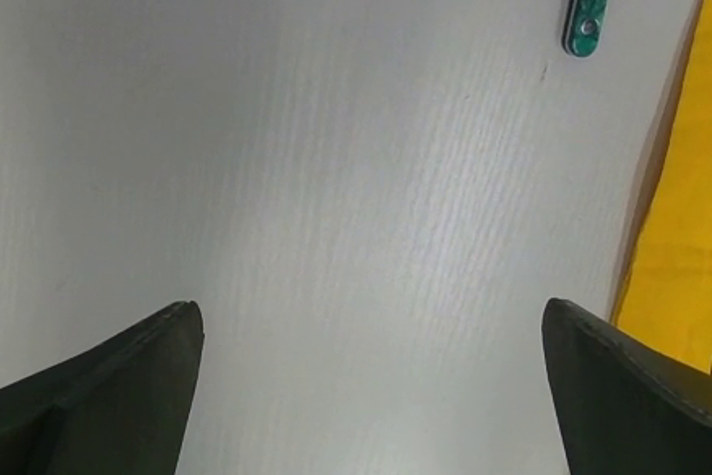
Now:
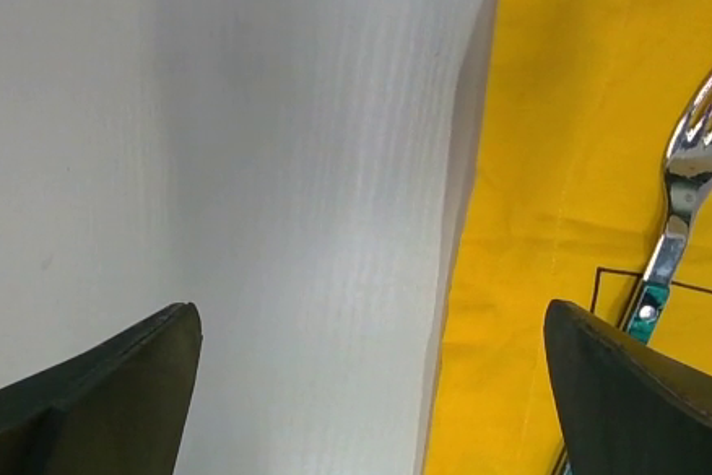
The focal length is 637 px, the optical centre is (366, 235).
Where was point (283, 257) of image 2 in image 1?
[309, 278]
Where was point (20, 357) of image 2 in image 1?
hidden
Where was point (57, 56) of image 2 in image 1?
[97, 70]
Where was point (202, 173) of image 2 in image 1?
[238, 195]
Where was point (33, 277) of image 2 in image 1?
[42, 298]
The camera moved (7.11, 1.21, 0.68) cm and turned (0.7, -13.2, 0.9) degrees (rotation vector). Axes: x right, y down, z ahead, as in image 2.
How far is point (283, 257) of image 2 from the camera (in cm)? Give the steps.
Same point in image 1: (309, 278)
Lens distortion: small
Without the rotation = (309, 278) rotated by (-0.7, 13.2, -0.9) degrees = (457, 286)
Parallax in x = 457 - 283 = 174 px
Pixels from centre = 457 - 366 = 91 px
Depth = (focal length * move right - pixels from centre * move ahead) / parallax = (637 * 7.11 - 91 * 0.68) / 174 = (4529.07 - 61.88) / 174 = 4467.19 / 174 = 25.7 cm
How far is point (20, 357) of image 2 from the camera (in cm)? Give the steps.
Same point in image 1: hidden, so can't triangulate
Depth by eye ≈ 27.1 cm
